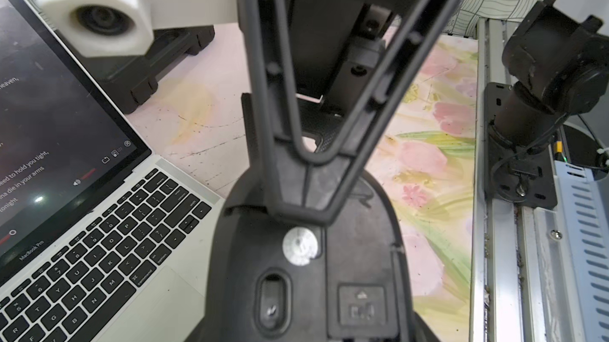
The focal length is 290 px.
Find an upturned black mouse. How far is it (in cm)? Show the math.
Pixel: (303, 294)
Opposite edges: (207, 299), (410, 299)
Size in the image = 410 - 207 = 203 px
Physical size ≈ 5.5 cm
Depth = focal length × physical size / size in the image = 290 × 5.5 / 203 = 7.9 cm
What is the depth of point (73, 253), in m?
0.29
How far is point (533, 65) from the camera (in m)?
0.28
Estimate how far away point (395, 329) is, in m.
0.07
